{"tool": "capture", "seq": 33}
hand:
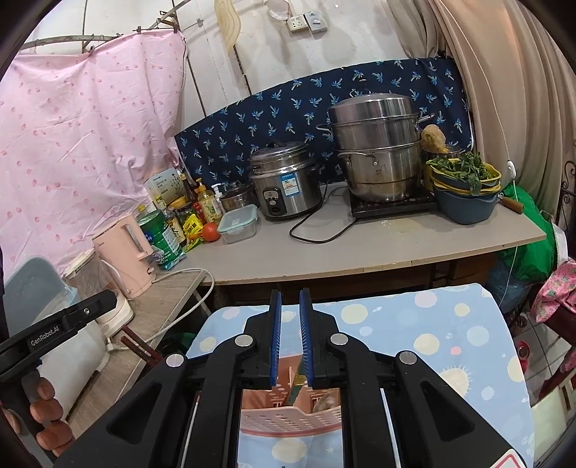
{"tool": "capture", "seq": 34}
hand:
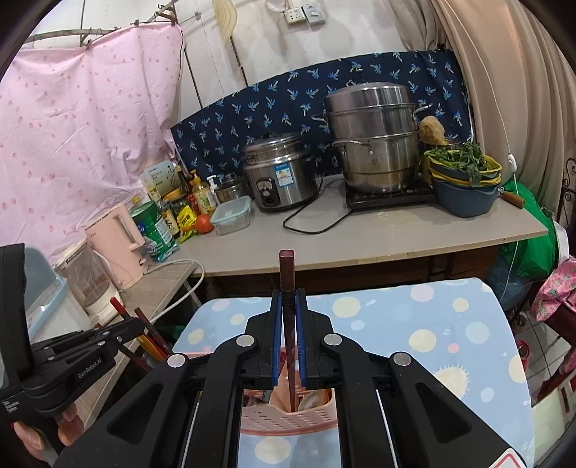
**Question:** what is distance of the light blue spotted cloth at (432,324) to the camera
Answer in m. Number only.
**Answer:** 0.304

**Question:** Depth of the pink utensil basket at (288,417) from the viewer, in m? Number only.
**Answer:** 0.181

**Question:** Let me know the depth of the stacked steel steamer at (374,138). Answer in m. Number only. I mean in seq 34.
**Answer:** 0.509

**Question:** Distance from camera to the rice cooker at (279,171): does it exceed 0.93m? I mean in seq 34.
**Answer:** no

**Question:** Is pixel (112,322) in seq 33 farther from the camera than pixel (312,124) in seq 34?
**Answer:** no

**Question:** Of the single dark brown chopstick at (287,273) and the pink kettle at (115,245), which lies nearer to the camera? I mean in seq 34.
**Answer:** single dark brown chopstick

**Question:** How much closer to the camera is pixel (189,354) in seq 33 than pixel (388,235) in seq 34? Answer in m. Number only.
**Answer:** 0.071

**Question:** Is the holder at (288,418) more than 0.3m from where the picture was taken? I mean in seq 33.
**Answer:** no

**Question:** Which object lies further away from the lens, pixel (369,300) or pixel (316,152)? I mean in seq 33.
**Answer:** pixel (316,152)

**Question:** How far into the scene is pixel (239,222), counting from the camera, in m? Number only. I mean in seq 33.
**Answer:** 0.765

